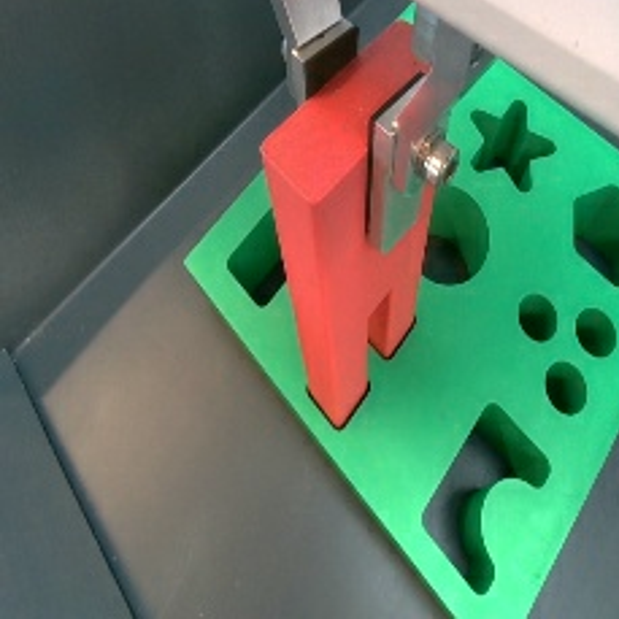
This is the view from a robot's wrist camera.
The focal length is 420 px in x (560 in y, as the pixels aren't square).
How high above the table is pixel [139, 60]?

0.071 metres

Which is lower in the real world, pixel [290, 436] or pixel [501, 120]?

Pixel [290, 436]

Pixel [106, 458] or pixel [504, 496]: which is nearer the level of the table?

Pixel [106, 458]

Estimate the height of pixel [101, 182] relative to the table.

0.036 metres

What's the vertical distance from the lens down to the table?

0.272 metres

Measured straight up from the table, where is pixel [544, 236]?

0.050 metres

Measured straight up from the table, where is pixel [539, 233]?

0.050 metres

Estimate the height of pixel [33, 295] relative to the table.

0.016 metres

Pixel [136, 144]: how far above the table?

0.038 metres

